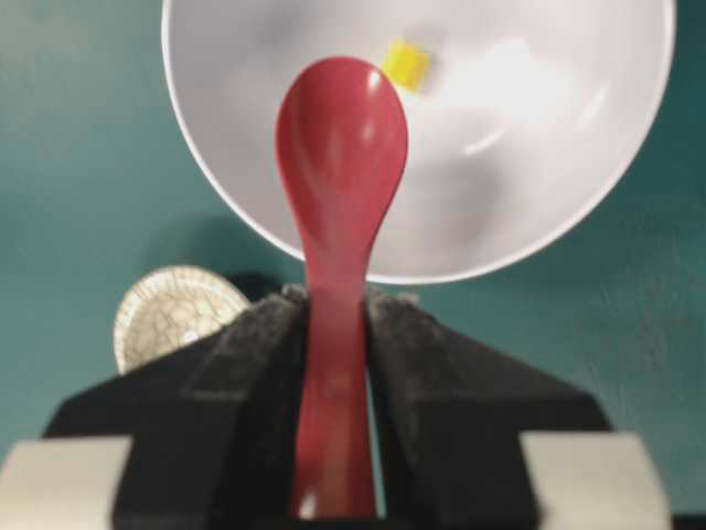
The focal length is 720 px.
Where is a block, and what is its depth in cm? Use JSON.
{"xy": [405, 65], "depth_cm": 25.9}
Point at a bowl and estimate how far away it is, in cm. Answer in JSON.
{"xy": [552, 188], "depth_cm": 23.2}
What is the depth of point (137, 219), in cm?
29.9
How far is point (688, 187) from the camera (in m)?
0.268
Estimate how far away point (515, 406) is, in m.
0.085
